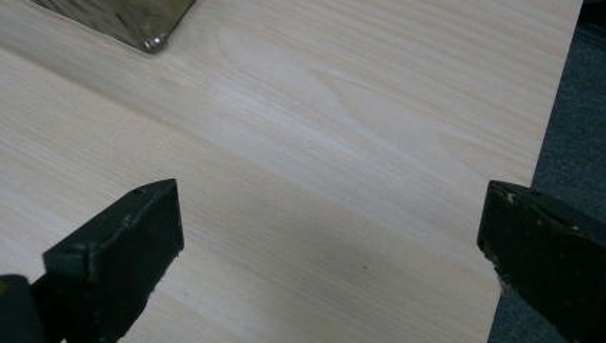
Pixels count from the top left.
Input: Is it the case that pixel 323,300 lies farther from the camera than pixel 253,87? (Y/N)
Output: N.
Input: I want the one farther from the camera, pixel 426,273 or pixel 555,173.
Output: Pixel 555,173.
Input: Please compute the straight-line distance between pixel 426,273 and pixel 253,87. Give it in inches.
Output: Around 5.7 inches.
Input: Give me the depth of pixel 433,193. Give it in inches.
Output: Around 6.9 inches.
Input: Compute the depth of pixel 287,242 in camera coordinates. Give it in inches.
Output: Around 6.6 inches.
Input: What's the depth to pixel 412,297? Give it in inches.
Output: Around 6.3 inches.
